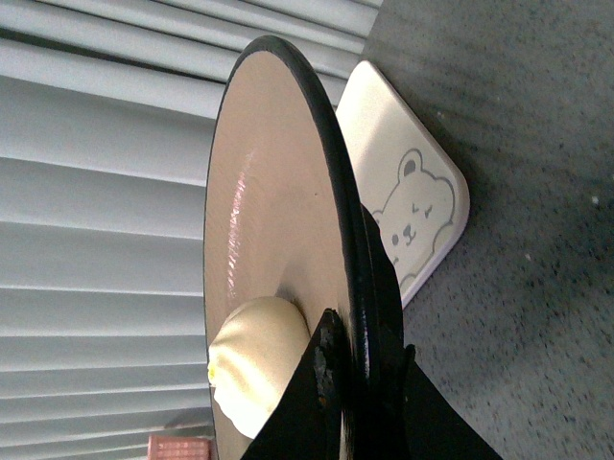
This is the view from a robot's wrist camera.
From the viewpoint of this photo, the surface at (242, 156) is 0.209 m away.
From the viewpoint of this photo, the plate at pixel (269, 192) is 0.189 m away.
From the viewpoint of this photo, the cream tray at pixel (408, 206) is 0.313 m away.
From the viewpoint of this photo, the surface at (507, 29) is 0.239 m away.
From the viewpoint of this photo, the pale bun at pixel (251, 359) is 0.150 m away.
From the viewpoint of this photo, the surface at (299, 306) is 0.168 m away.
